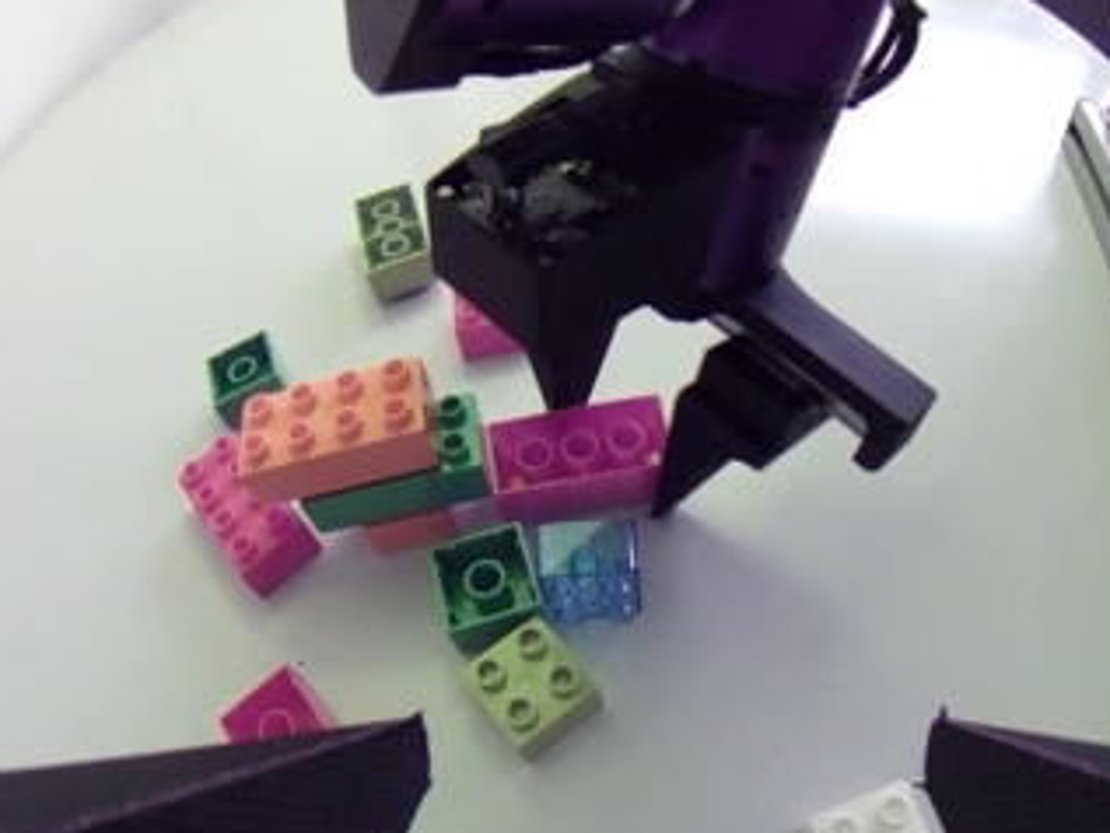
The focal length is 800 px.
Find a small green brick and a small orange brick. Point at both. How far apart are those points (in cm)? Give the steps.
Small green brick: at (533, 684), depth ≈ 23.1 cm
Small orange brick: at (337, 435), depth ≈ 22.2 cm
Difference across the image ≈ 9.4 cm
Depth difference = 23.1 - 22.2 = 0.9 cm
Total distance = sqrt(difference across the image^2 + depth difference^2) = sqrt(9.4^2 + 0.9^2) = 9.4 cm
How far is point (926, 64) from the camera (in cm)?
46.6
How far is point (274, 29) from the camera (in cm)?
53.1
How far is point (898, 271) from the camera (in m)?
0.35
